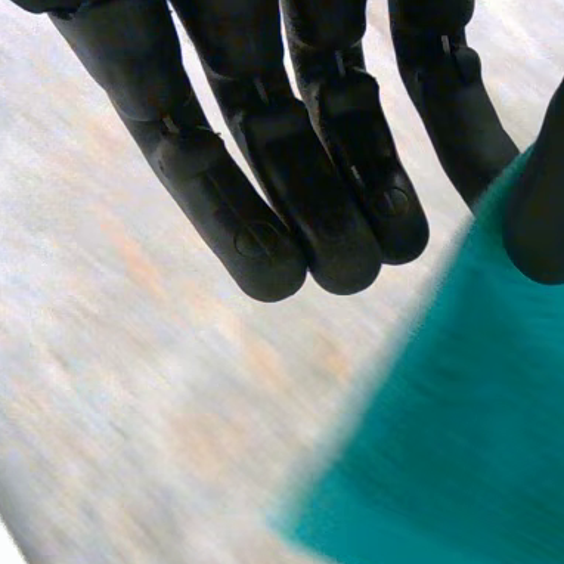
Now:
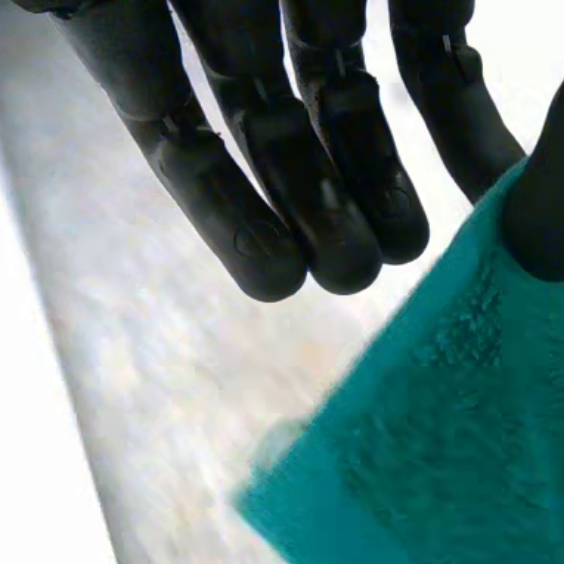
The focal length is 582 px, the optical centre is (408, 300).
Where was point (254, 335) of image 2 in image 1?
[1, 79]
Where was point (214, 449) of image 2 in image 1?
out of view
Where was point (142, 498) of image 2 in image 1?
out of view
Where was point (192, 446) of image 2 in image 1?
out of view
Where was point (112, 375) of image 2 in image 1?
out of view
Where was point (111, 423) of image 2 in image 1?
out of view
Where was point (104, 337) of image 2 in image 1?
out of view
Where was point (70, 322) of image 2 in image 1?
out of view
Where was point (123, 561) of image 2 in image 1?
out of view
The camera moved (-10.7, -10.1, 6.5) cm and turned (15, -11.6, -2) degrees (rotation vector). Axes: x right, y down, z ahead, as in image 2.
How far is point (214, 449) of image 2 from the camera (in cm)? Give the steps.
Match in image 1: out of view, so can't triangulate
Estimated depth ~ 55.8 cm
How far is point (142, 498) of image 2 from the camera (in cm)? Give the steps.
Match in image 1: out of view, so can't triangulate
Estimated depth ~ 55.1 cm
